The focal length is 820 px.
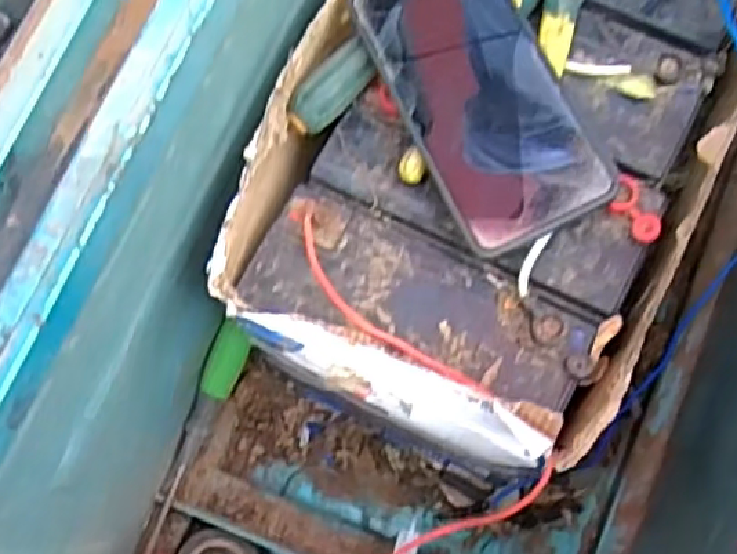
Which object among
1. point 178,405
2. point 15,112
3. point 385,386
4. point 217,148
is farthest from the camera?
point 178,405

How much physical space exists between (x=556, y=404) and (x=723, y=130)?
157 millimetres

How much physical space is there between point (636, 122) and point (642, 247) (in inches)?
2.71

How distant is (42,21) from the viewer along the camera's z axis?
29.9 centimetres

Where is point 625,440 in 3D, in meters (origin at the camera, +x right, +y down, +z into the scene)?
(0.174, 0.110, 0.546)

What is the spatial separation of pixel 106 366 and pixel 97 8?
176 millimetres

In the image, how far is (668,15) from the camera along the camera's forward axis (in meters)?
0.43

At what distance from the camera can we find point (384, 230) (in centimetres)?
42.3

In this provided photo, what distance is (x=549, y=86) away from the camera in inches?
15.59

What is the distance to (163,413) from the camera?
0.49 meters

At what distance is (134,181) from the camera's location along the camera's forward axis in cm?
31.5

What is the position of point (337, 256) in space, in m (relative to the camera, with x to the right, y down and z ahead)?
(-0.016, -0.010, 0.421)

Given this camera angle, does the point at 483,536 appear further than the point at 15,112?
Yes

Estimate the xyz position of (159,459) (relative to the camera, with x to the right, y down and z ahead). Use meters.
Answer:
(-0.129, 0.113, 0.516)

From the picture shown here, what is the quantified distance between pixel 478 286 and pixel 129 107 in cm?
18.6

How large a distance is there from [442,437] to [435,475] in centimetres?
16.3

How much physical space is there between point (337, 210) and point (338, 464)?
0.21 m

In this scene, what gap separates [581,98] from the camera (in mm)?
434

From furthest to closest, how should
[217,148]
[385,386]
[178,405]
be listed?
[178,405] → [217,148] → [385,386]

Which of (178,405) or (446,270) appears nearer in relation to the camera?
(446,270)

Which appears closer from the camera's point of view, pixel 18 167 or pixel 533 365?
pixel 18 167

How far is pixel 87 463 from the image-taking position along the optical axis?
42.6 centimetres

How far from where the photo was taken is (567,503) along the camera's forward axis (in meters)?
0.54
